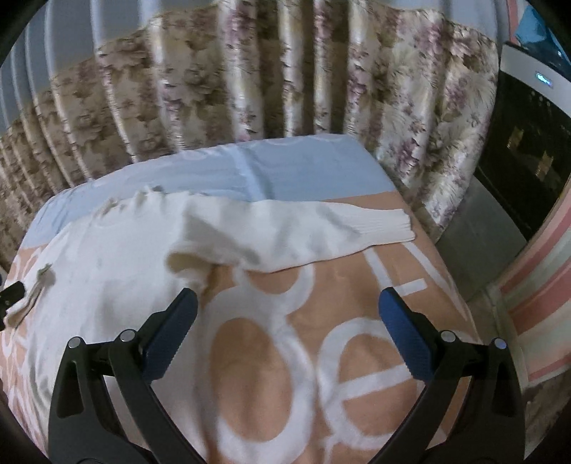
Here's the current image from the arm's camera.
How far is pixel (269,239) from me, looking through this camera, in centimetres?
27.9 centimetres.
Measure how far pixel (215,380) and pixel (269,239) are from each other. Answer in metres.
0.179 metres.
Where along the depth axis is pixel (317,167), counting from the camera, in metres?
0.393 metres.
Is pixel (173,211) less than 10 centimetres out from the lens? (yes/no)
No.
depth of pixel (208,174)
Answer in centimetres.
39.9 centimetres.
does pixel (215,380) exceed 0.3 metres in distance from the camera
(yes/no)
No.
